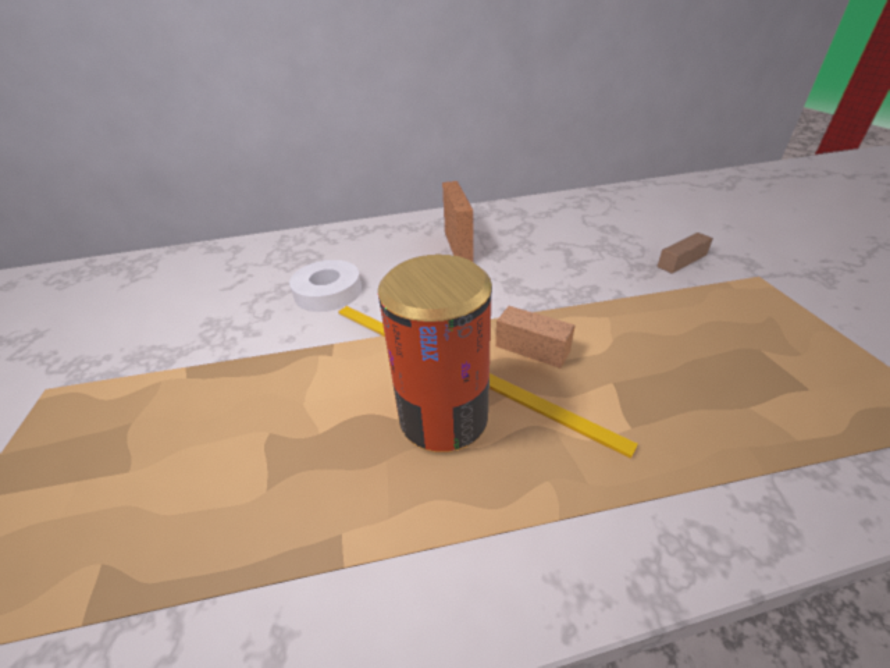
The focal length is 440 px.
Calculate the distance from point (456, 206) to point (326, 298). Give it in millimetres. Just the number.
167
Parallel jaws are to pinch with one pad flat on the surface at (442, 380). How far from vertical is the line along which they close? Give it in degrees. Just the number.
90
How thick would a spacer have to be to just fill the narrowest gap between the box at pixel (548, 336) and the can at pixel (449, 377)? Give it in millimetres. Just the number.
58
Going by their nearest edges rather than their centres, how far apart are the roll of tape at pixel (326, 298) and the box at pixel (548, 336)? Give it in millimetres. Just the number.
161
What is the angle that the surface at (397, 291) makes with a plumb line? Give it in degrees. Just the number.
89
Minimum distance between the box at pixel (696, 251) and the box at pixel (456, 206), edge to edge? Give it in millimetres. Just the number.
200
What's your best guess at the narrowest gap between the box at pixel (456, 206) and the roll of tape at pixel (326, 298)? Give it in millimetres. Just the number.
110
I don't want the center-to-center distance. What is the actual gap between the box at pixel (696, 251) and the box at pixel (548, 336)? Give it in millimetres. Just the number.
179
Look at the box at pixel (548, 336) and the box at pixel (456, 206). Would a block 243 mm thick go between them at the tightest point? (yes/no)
No.
